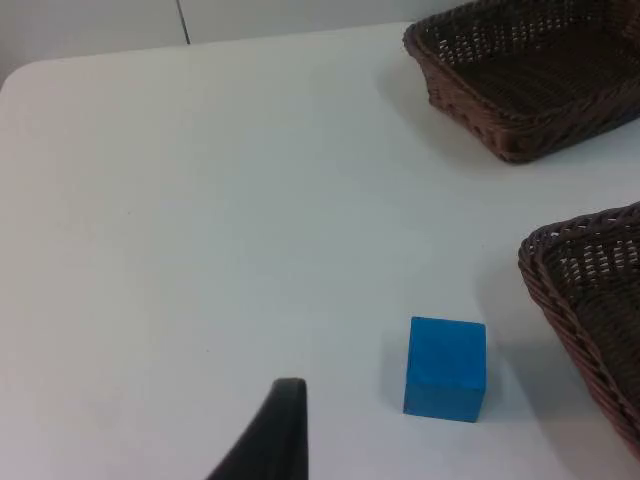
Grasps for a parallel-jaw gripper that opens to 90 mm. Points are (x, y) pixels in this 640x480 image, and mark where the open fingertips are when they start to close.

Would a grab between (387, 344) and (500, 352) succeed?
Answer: Yes

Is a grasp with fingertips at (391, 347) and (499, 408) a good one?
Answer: Yes

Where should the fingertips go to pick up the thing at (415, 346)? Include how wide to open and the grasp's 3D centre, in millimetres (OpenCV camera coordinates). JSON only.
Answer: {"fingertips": [[390, 369], [497, 380]], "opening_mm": 71, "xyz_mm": [81, 83, 418]}

